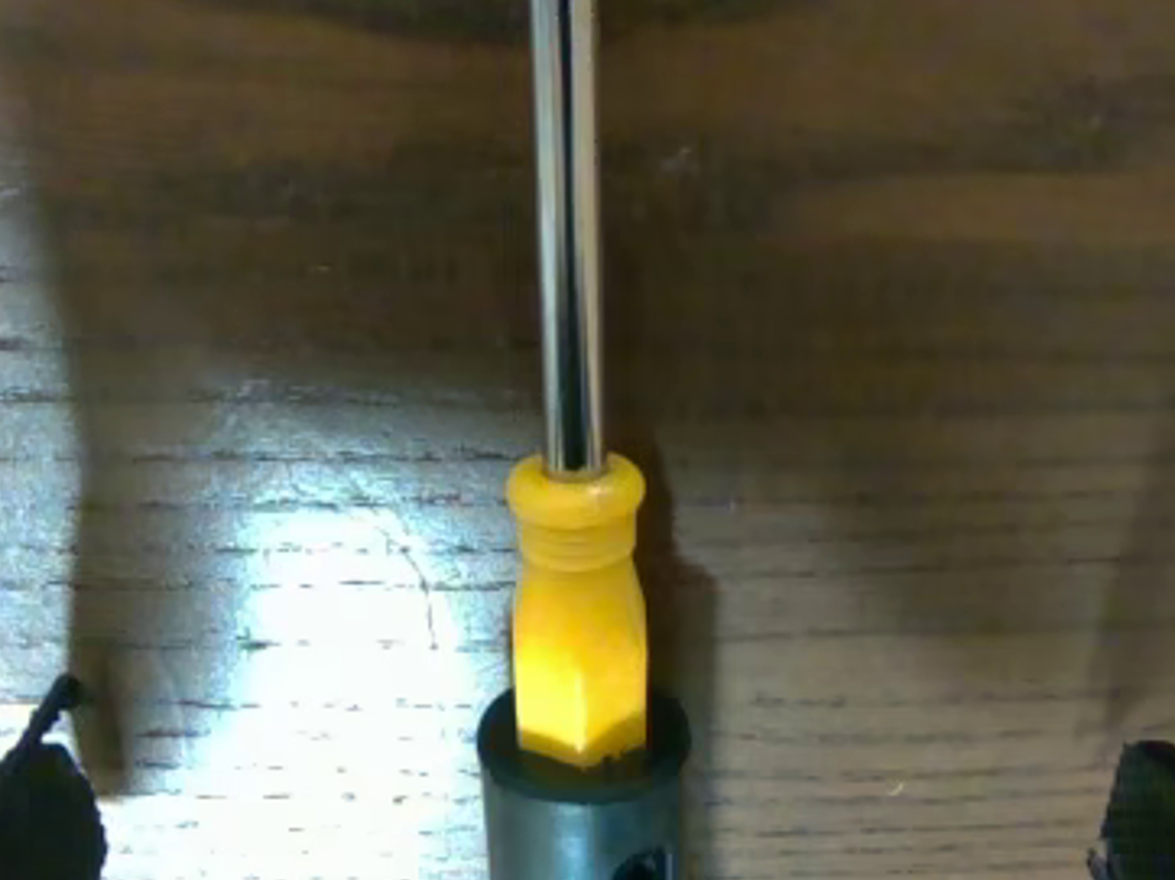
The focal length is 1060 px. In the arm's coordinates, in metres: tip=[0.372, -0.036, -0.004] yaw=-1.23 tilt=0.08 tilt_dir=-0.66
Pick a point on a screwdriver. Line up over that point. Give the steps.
Screwdriver: at (582, 732)
Going straight down, the gripper lands at: (588, 833)
Gap right in the picture: about -0.001 m
Gap up in the picture: about 0.015 m
Picture right, in the arm's axes = (cos(yaw), sin(yaw)) = (cos(-1.23), sin(-1.23)) = (0.334, -0.942)
Picture up, in the arm's axes = (-sin(yaw), cos(yaw)) = (0.942, 0.334)
Move = gap right * picture right + gap up * picture up = -0.001 * (0.334, -0.942) + 0.015 * (0.942, 0.334) = (0.014, 0.006) m
New position = tip + move = (0.372, -0.036) + (0.014, 0.006) = (0.386, -0.030) m
Length of the move = sqrt(0.014^2 + 0.006^2) = 0.015 m
Lined up before the move (within 0.02 m)? 0.015 < 0.02, so yes
